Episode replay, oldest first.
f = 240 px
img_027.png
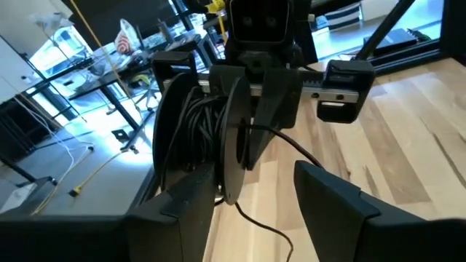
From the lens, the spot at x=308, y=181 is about 3.6 inches away.
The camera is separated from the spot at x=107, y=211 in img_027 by 80.0 inches.
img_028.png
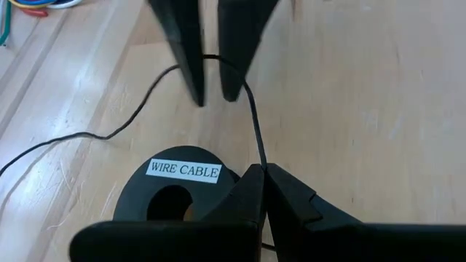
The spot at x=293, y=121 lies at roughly 6.0 inches from the camera.
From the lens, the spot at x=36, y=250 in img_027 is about 1.4 inches away.
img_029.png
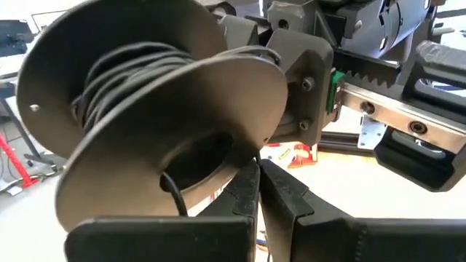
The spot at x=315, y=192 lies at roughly 16.5 inches from the camera.
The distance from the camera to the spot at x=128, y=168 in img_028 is 6.8 inches.
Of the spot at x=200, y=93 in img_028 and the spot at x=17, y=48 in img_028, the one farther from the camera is the spot at x=17, y=48 in img_028.
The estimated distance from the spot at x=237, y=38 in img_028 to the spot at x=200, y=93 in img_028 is 1.4 inches.
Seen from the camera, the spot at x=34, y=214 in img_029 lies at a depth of 71.5 inches.
